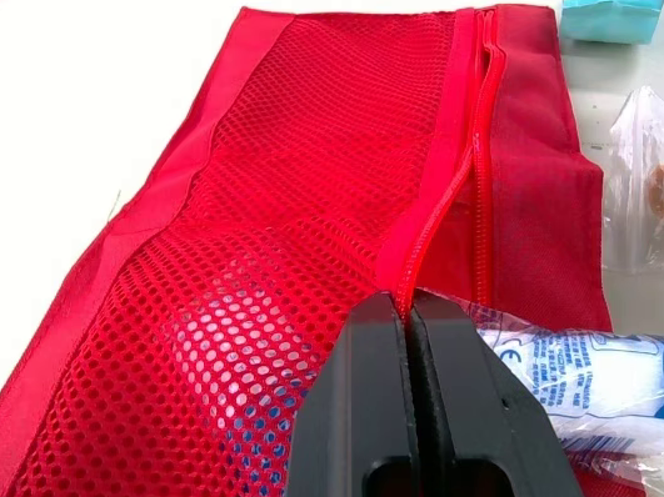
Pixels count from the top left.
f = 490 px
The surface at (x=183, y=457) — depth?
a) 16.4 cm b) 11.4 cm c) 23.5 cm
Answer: b
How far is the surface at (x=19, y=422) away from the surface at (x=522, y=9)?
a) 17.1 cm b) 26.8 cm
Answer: b
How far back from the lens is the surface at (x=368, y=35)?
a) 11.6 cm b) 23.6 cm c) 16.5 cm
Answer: b
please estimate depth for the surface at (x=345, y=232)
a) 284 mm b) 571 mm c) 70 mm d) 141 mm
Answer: d
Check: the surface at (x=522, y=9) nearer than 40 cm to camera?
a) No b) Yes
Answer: b
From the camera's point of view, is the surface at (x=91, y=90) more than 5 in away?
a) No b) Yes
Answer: b
